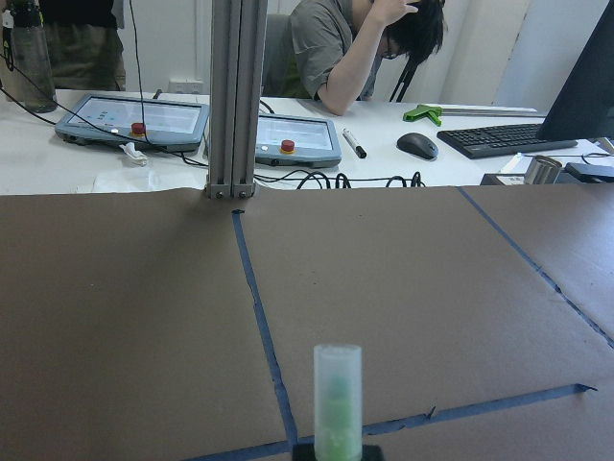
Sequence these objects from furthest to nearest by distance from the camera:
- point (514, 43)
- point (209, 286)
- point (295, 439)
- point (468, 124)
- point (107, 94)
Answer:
point (514, 43), point (468, 124), point (107, 94), point (209, 286), point (295, 439)

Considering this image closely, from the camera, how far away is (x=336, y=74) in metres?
1.250

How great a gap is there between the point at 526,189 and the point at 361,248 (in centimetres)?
41.0

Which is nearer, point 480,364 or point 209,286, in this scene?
point 480,364

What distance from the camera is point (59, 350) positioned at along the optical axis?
1.344 feet

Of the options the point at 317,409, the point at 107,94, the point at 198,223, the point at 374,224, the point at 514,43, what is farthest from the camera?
the point at 514,43

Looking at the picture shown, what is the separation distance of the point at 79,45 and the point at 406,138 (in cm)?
98.5

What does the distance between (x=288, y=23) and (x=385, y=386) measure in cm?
126.1

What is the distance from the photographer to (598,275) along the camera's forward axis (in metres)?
0.631

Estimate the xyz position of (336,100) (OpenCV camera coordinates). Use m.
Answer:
(0.082, -0.379, 1.276)

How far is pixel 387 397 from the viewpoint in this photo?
41.9 centimetres

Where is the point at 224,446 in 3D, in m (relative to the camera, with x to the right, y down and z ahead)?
(-0.067, 0.171, 0.359)

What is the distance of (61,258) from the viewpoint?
0.506 meters

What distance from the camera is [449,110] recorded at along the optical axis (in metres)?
1.448

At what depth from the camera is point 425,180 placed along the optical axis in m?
1.028

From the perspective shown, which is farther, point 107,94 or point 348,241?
point 107,94

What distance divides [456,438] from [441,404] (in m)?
0.034

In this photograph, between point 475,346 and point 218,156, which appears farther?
point 218,156

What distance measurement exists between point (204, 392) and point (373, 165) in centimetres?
76.1

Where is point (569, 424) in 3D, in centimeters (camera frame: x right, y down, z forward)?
(24.9, 18.1, 42.1)

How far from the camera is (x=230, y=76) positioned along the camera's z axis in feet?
1.777

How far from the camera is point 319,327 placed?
1.567 feet

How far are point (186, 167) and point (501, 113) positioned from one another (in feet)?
3.654
